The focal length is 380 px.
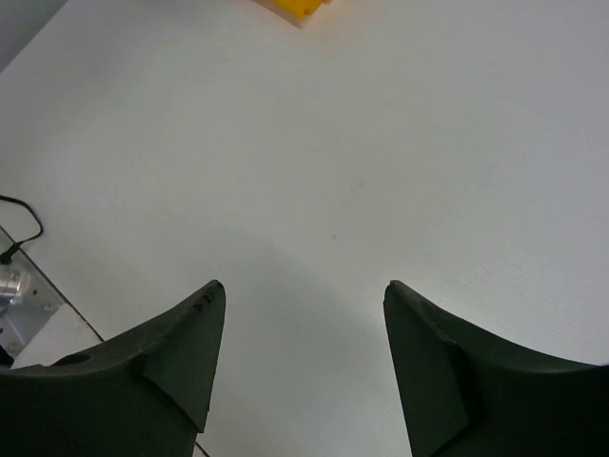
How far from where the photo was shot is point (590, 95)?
1.326 feet

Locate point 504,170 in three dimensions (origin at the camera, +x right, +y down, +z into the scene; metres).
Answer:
(0.211, -0.065, 0.401)

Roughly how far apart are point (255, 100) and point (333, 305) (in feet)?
0.90

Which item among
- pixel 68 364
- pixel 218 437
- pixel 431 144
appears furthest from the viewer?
pixel 431 144

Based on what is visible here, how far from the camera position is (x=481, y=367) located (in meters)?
0.07

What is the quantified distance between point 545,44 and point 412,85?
0.514 ft

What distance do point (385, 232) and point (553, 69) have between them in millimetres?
268

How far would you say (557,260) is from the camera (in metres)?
0.37

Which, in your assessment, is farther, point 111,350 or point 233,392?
point 233,392

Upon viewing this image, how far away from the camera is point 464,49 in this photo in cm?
44.4

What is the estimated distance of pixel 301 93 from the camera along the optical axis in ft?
1.54

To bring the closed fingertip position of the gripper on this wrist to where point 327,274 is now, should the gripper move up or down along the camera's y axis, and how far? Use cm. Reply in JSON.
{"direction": "down", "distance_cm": 2.4}

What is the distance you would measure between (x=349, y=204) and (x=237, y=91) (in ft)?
0.71

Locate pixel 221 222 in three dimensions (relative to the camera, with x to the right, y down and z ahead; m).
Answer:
(-0.104, -0.010, 0.444)

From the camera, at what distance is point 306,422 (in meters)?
0.37

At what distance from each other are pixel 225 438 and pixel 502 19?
57.0 centimetres

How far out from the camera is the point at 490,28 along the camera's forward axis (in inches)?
17.52

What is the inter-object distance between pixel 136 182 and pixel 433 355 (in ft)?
1.54

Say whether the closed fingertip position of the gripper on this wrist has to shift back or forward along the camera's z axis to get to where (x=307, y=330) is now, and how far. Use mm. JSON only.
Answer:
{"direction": "forward", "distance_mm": 248}

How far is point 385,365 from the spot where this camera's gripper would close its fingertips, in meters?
0.26

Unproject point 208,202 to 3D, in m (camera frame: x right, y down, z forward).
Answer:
(-0.122, -0.035, 0.453)

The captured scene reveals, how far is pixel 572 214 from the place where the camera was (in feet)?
1.24

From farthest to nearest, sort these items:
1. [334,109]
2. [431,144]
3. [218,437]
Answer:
[334,109], [431,144], [218,437]

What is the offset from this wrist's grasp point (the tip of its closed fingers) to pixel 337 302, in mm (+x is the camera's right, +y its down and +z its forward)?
(32, 52, 249)

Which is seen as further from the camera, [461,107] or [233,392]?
[461,107]

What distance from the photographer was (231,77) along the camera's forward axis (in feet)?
1.62

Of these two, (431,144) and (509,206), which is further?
(431,144)
